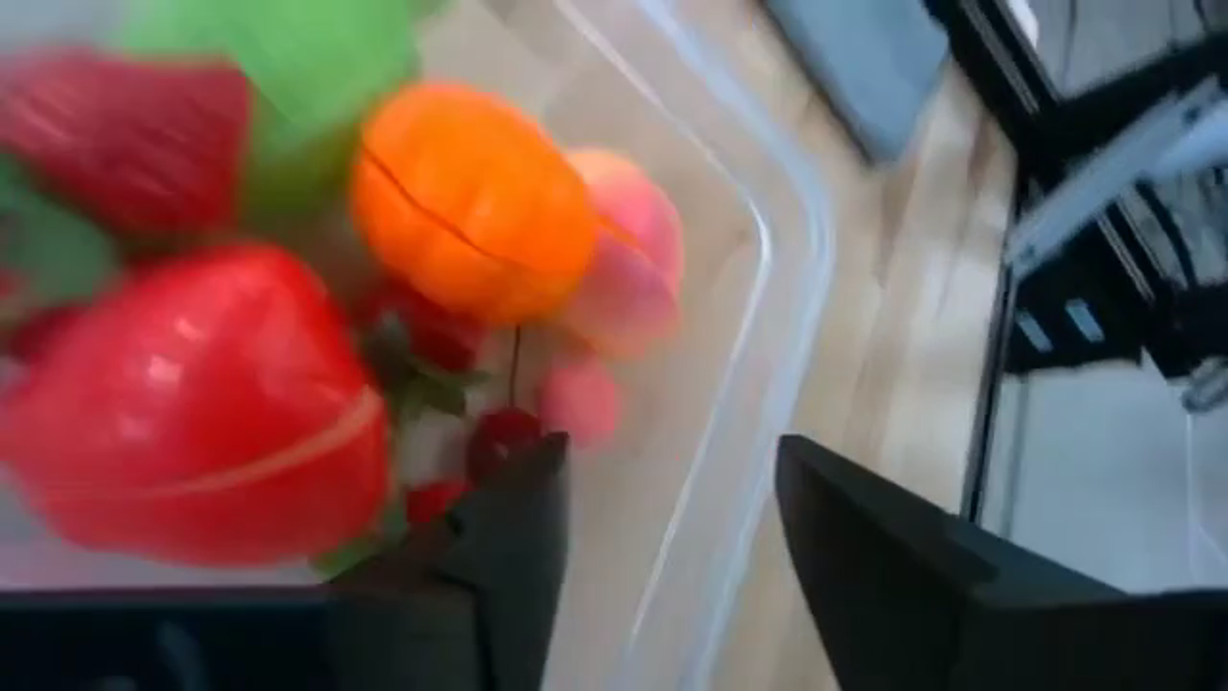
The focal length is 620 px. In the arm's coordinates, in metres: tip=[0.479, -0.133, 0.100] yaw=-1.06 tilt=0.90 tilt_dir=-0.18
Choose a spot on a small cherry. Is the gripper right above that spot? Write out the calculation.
Small cherry: pixel (503, 440)
Spot straight below the gripper: (472, 491)
Offset right in the picture: about 0.003 m
Offset up in the picture: about 0.013 m
Picture right, in the arm's axes = (cos(yaw), sin(yaw)) = (cos(-1.06), sin(-1.06)) = (0.489, -0.872)
Picture up, in the arm's axes = (-sin(yaw), cos(yaw)) = (0.872, 0.489)
Move = offset right * picture right + offset up * picture up = 0.003 * (0.489, -0.872) + 0.013 * (0.872, 0.489) = (0.013, 0.004) m
New position = tip + move = (0.479, -0.133) + (0.013, 0.004) = (0.492, -0.129) m
Distance to move = sqrt(0.013^2 + 0.004^2) = 0.014 m
Lined up (within 0.02 m)? 0.014 < 0.02, so yes
